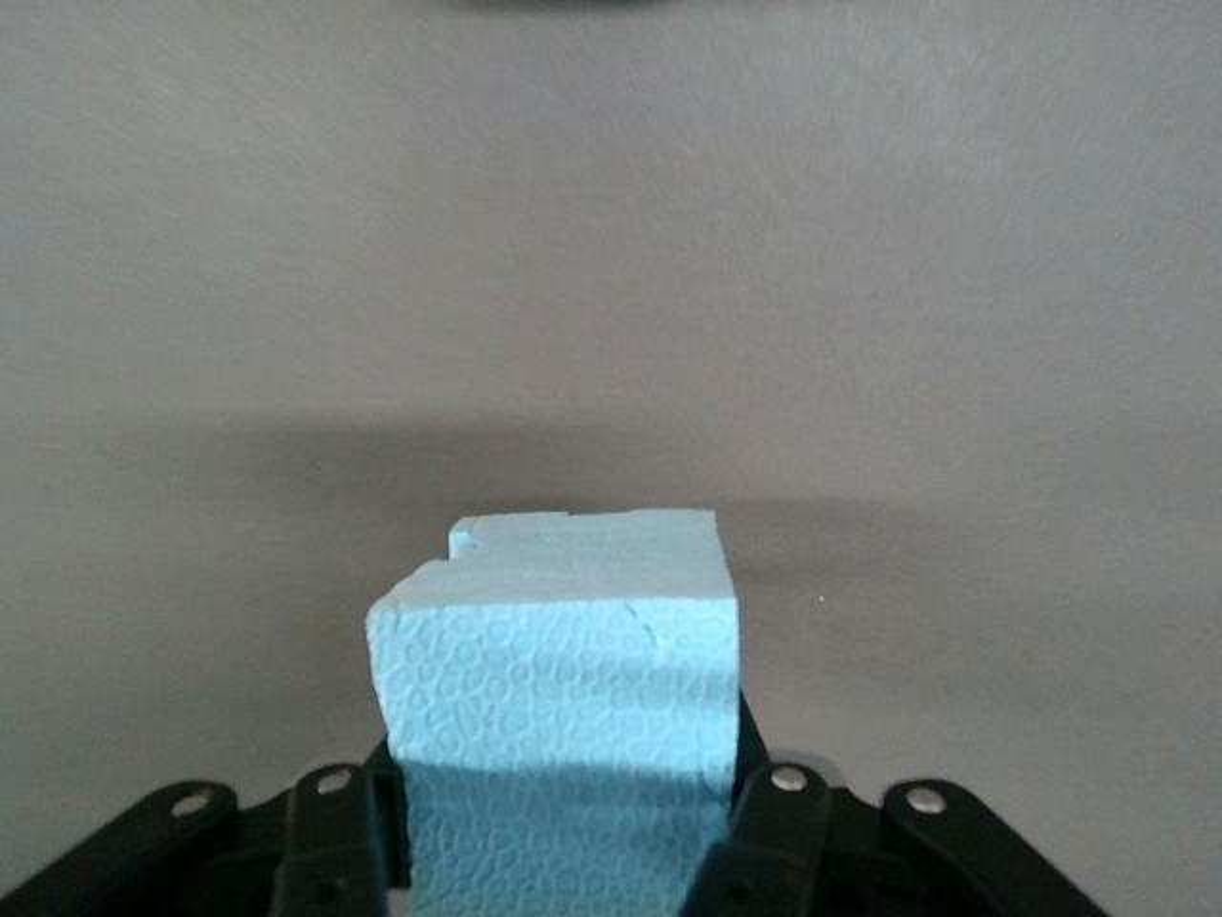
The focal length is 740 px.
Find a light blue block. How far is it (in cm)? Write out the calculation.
Position in the image: (558, 660)
Edges: (384, 713), (737, 713)
Size in pixels = 737 - 384 = 353 px
True size ≈ 5.7 cm
Depth = focal length × true size / size in pixels = 740 × 5.7 / 353 = 11.9 cm
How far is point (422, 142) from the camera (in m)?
0.23
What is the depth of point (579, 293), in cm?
24.5
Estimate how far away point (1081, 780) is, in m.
0.28
